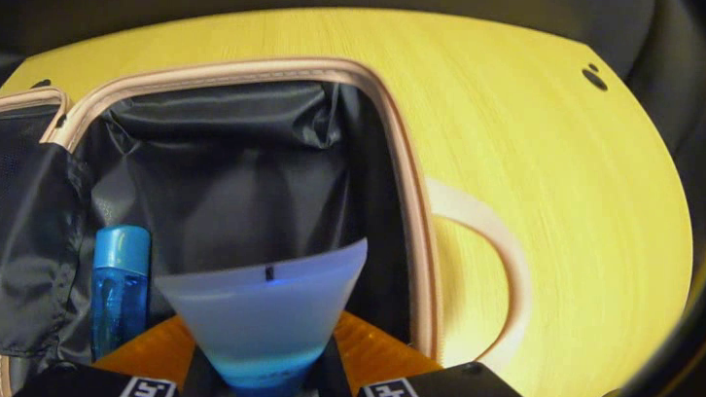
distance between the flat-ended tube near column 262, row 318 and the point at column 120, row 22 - 46.2 centimetres
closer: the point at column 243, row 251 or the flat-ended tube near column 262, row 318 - The flat-ended tube near column 262, row 318
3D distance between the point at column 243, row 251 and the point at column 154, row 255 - 6.5 centimetres
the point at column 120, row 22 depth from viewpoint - 26.9 centimetres
